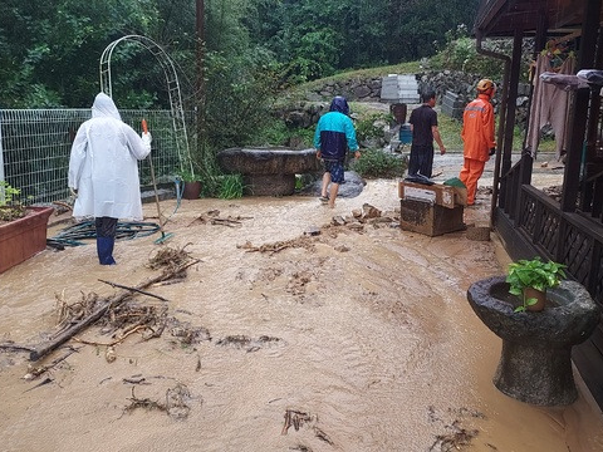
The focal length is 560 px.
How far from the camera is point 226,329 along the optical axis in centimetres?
457

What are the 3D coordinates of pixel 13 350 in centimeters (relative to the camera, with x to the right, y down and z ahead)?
(-209, 91, 421)

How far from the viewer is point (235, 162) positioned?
34.4 ft

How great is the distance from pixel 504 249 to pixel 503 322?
391 cm

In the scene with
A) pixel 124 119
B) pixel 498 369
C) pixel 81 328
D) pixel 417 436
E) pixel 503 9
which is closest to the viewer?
pixel 417 436

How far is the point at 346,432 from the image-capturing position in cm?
321

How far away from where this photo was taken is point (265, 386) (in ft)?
12.1

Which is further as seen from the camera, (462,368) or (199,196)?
(199,196)

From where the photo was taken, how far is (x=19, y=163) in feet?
25.4

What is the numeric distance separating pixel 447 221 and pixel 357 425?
4.78 m

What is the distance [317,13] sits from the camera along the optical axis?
101 ft

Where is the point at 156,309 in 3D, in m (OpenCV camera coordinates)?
(-1.24, 0.72, 4.91)

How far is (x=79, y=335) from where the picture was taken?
14.5ft

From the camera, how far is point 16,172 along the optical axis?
25.3ft

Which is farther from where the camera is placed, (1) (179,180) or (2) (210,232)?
(1) (179,180)

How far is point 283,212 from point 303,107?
845 cm

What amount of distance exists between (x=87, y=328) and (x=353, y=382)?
2205mm

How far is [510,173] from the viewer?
7.45 m

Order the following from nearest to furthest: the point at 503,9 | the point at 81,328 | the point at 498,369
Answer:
the point at 498,369
the point at 81,328
the point at 503,9

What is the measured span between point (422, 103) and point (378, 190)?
2251mm

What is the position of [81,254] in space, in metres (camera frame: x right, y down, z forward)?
(-2.54, 0.33, 6.65)

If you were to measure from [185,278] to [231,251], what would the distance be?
1.01 metres

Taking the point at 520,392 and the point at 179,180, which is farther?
the point at 179,180
